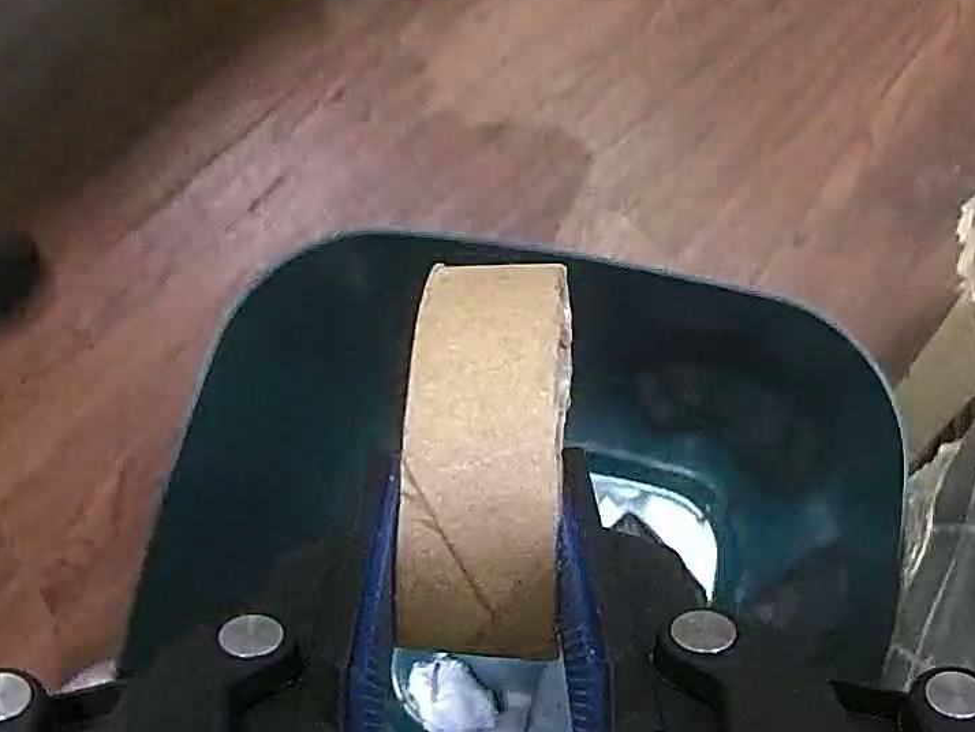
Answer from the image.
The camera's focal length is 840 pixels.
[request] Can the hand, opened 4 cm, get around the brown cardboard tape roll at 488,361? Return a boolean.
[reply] true
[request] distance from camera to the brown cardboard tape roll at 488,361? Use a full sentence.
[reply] Seen from the camera, the brown cardboard tape roll at 488,361 lies at a depth of 11.6 cm.
